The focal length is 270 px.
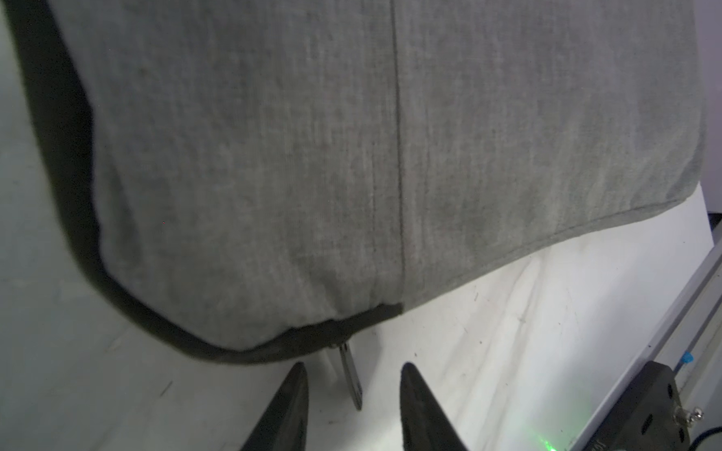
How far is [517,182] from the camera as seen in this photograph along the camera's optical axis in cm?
9.4

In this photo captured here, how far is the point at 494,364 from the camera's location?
141 mm

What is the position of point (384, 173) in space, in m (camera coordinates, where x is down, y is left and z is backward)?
(-0.013, -0.006, -0.074)

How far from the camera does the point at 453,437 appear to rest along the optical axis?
2.53 inches

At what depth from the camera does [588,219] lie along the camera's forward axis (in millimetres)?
120

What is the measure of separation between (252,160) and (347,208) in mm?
26

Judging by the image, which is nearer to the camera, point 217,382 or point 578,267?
point 217,382

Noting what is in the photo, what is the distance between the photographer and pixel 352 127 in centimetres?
6.9

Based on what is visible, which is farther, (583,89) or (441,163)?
(583,89)

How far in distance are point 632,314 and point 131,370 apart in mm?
293

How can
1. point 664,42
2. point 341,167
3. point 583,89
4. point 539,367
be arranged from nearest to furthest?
point 341,167 < point 583,89 < point 664,42 < point 539,367

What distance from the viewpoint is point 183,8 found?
5.7cm

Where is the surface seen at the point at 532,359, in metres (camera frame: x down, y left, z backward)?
(0.070, -0.096, -0.154)

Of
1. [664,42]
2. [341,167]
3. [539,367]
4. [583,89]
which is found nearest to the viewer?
[341,167]

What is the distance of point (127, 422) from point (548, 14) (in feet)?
0.585

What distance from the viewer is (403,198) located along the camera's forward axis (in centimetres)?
7.7

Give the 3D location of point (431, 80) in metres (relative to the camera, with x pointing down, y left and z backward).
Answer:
(-0.037, -0.019, -0.075)

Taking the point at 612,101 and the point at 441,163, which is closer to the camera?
the point at 441,163

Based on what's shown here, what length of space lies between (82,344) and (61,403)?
1.5cm

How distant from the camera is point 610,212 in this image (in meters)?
0.126

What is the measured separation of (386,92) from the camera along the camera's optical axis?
0.070 meters

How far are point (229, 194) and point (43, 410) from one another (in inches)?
2.99

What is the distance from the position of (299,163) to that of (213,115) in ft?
0.069
